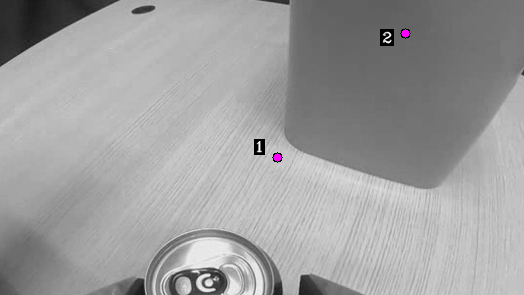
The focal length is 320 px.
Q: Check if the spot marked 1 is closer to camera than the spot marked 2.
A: No.
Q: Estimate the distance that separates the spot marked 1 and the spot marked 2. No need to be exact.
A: About 18 centimetres.
